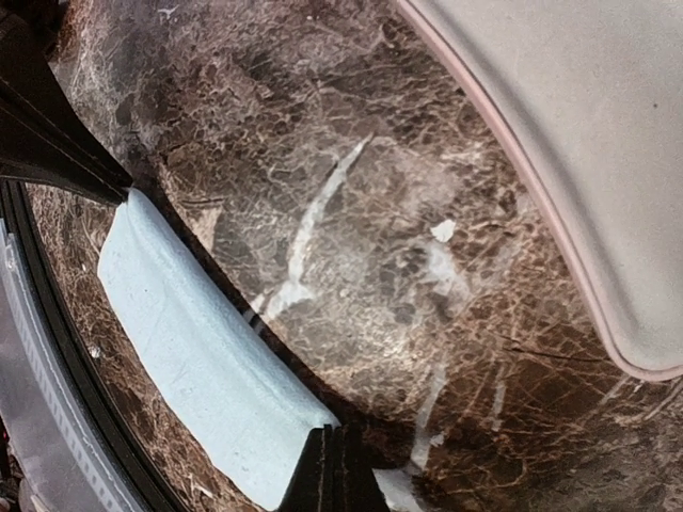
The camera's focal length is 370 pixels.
The distance from the camera to the cloth located at (203, 363) is 12.3 cm.
The distance from the camera to point (191, 381) is 12.8 cm.
The distance from the camera to point (160, 49) is 13.2 cm.
